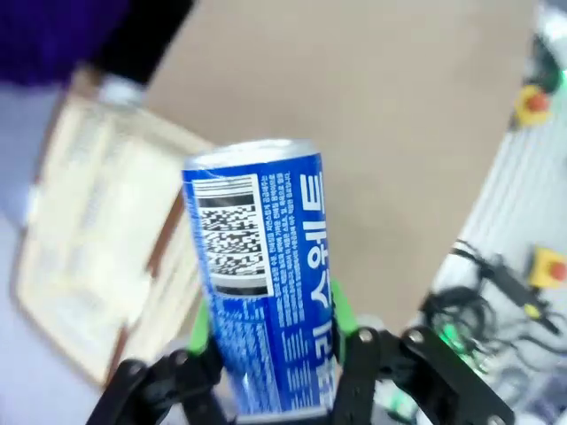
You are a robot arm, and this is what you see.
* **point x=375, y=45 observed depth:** 457 mm
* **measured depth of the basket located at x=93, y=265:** 585 mm
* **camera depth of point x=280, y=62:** 489 mm
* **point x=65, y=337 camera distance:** 409 mm
